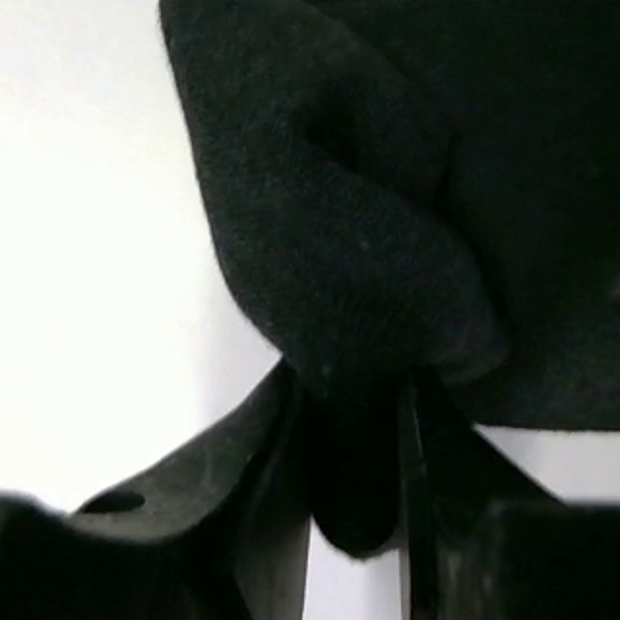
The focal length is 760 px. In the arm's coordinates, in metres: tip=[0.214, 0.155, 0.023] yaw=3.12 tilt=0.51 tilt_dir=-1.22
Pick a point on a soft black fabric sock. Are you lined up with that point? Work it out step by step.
Soft black fabric sock: at (440, 155)
Spot straight below the gripper: (376, 312)
Gap right in the image ≈ 0.015 m
Gap up in the image ≈ 0.039 m
Image right, in the arm's axes = (cos(yaw), sin(yaw)) = (cos(3.12), sin(3.12)) = (-1.000, 0.022)
Image up, in the arm's axes = (-sin(yaw), cos(yaw)) = (-0.022, -1.000)
Move = gap right × image right + gap up × image up = 0.015 × (-1.000, 0.022) + 0.039 × (-0.022, -1.000) = (-0.016, -0.039) m
Goal = tip + move = (0.214, 0.155) + (-0.016, -0.039) = (0.198, 0.116) m
Length of the move = √((-0.016)² + (-0.039)²) = 0.042 m
Lined up (within 0.02 m)? 0.042 ≥ 0.02, so no
